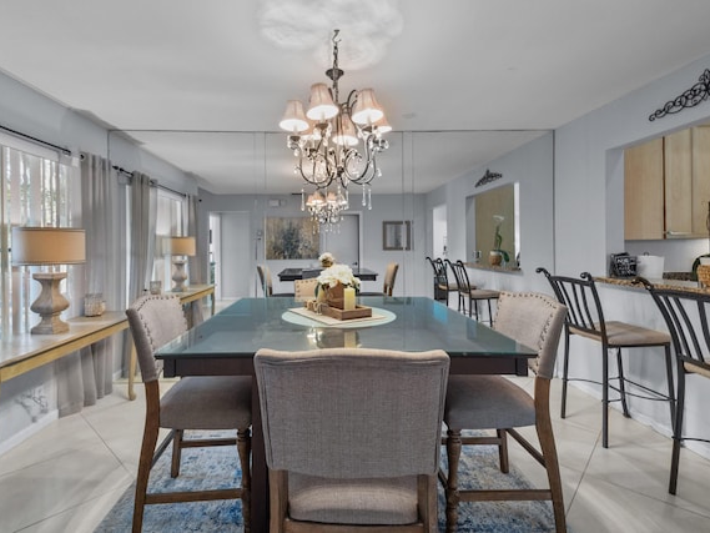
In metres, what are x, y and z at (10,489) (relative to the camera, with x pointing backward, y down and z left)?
(-2.17, 1.10, 1.70)

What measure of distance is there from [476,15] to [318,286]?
5.00 feet

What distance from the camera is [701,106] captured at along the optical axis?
93.8 inches

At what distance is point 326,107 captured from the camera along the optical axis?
2.06 meters

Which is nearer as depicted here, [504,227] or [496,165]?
[496,165]

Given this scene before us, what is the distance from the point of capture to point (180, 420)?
1702 mm

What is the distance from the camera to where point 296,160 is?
13.7ft

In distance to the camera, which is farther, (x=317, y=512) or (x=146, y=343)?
(x=146, y=343)

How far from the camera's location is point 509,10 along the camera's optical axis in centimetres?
188

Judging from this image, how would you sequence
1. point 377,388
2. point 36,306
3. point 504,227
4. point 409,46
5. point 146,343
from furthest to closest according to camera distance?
point 504,227
point 36,306
point 409,46
point 146,343
point 377,388

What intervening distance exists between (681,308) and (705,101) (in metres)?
1.36

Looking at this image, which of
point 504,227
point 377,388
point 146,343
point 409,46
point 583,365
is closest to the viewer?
point 377,388

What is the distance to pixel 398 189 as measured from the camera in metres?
3.99

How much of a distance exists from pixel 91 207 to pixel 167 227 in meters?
0.91

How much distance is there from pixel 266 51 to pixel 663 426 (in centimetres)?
329

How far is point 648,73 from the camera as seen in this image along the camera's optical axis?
101 inches

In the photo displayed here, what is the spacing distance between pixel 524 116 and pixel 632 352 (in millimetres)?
1988

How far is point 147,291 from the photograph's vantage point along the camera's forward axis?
13.1 feet

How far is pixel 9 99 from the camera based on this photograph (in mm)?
2686

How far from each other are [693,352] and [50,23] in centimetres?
386

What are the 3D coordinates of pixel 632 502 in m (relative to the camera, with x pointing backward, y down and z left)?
(-1.94, 1.10, -1.30)

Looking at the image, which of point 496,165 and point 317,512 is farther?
point 496,165

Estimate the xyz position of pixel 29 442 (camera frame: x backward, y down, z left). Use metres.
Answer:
(-2.71, 1.09, 2.00)
